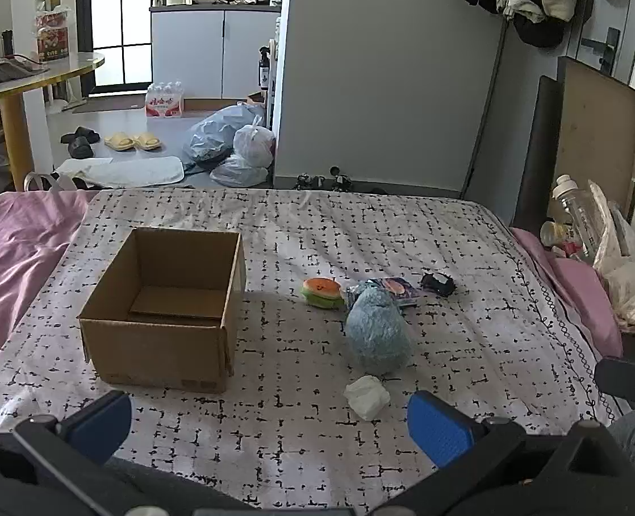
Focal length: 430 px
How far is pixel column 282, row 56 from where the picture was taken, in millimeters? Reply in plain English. Measured from the camera, pixel column 282, row 56 is 1510 mm away.
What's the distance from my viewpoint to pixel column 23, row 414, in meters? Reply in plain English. The distance from the camera to pixel column 23, row 414 is 0.346 m.
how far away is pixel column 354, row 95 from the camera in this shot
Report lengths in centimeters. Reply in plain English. In this image, the depth of pixel column 354, row 95 is roughly 163.1 cm.
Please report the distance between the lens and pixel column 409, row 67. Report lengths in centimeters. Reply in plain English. Measured from the camera, pixel column 409, row 67 is 158.1 cm away.
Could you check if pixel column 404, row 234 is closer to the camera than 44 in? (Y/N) Y
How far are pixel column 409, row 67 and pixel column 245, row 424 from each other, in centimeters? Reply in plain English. The segment joining pixel column 409, row 67 and pixel column 245, row 424 has a length of 158.2 cm.
